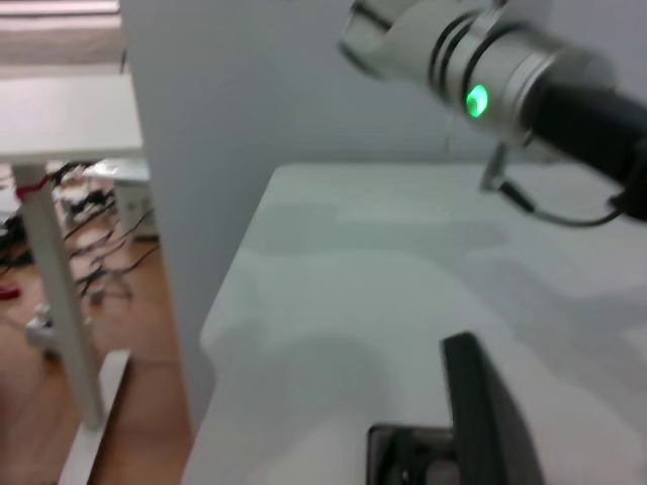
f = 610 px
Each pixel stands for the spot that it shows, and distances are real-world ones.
Prompt: Distance from the point at (371, 100) to the point at (155, 305)? Round it.
Response: 112 centimeters

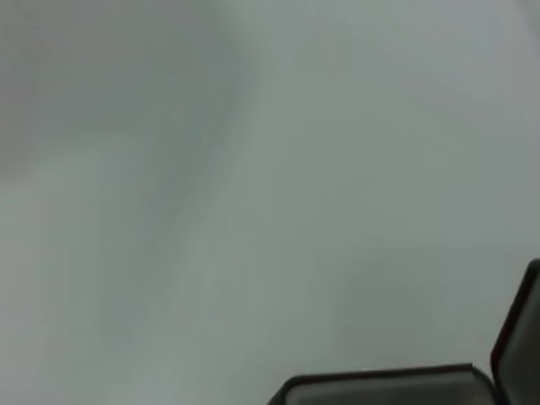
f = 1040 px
Prompt: Distance from the point at (492, 18) to the point at (298, 115)? Round it.
Response: 12 centimeters

